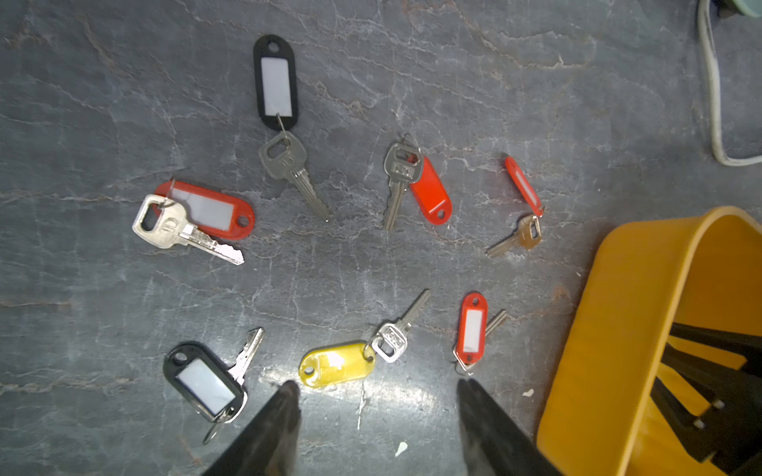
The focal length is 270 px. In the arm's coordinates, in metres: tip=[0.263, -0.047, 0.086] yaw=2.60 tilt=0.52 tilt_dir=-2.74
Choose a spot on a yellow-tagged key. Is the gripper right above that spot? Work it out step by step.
Yellow-tagged key: at (339, 364)
Spot straight below the gripper: (339, 316)
Gap right in the image ≈ -0.001 m
Gap up in the image ≈ -0.029 m
Image right, in the arm's axes = (cos(yaw), sin(yaw)) = (cos(2.60), sin(2.60)) = (-0.857, 0.516)
Image up, in the arm's axes = (-sin(yaw), cos(yaw)) = (-0.516, -0.857)
Move = gap right × image right + gap up × image up = -0.001 × (-0.857, 0.516) + (-0.029) × (-0.516, -0.857) = (0.016, 0.024) m
Target = tip + move = (0.263, -0.047) + (0.016, 0.024) = (0.279, -0.023) m
Length of the move = √(0.016² + 0.024²) = 0.029 m
Lined up (within 0.02 m)? 0.029 ≥ 0.02, so no
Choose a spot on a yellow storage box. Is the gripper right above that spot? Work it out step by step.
Yellow storage box: at (673, 270)
Spot straight below the gripper: (339, 316)
Gap right in the image ≈ 0.203 m
Gap up in the image ≈ 0.027 m
Image right, in the arm's axes = (cos(yaw), sin(yaw)) = (cos(2.60), sin(2.60)) = (-0.857, 0.516)
Image up, in the arm's axes = (-sin(yaw), cos(yaw)) = (-0.516, -0.857)
Move = gap right × image right + gap up × image up = 0.203 × (-0.857, 0.516) + 0.027 × (-0.516, -0.857) = (-0.188, 0.082) m
Target = tip + move = (0.263, -0.047) + (-0.188, 0.082) = (0.075, 0.035) m
Length of the move = √((-0.188)² + 0.082²) = 0.205 m
Lined up (within 0.02 m)? 0.205 ≥ 0.02, so no
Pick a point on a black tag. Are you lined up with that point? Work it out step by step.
Black tag: at (271, 42)
Spot straight below the gripper: (339, 316)
Gap right in the image ≈ -0.037 m
Gap up in the image ≈ 0.151 m
Image right, in the arm's axes = (cos(yaw), sin(yaw)) = (cos(2.60), sin(2.60)) = (-0.857, 0.516)
Image up, in the arm's axes = (-sin(yaw), cos(yaw)) = (-0.516, -0.857)
Move = gap right × image right + gap up × image up = -0.037 × (-0.857, 0.516) + 0.151 × (-0.516, -0.857) = (-0.046, -0.148) m
Target = tip + move = (0.263, -0.047) + (-0.046, -0.148) = (0.217, -0.195) m
Length of the move = √((-0.046)² + (-0.148)²) = 0.155 m
Lined up (within 0.02 m)? 0.155 ≥ 0.02, so no
